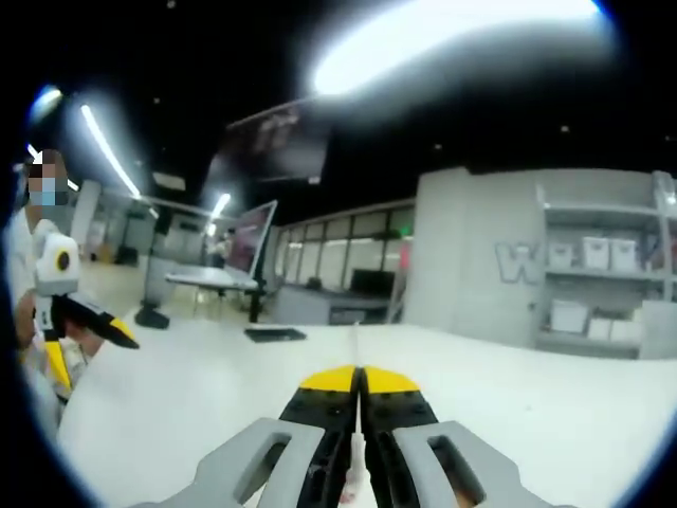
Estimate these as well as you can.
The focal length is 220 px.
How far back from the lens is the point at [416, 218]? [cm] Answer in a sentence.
In this image, the depth of the point at [416, 218] is roughly 288.8 cm.

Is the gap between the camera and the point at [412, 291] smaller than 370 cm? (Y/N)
Y

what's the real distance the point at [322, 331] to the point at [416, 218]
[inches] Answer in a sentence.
The point at [322, 331] and the point at [416, 218] are 98.2 in apart.

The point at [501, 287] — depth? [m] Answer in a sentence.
Looking through the camera, the point at [501, 287] is about 2.127 m away.

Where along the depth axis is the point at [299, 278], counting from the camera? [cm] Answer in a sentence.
The distance between the lens and the point at [299, 278] is 505.7 cm.

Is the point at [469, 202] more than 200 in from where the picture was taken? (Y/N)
N

